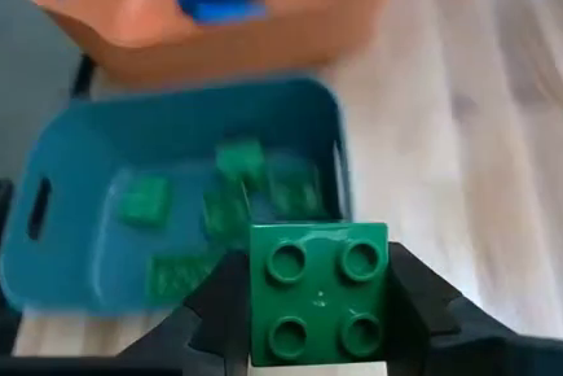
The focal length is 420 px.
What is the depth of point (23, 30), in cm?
168.2
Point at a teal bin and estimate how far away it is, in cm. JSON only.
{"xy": [77, 256], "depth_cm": 29.8}
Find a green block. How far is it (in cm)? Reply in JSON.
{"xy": [317, 262], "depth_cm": 8.8}
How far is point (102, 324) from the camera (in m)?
0.297
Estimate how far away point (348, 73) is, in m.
0.346
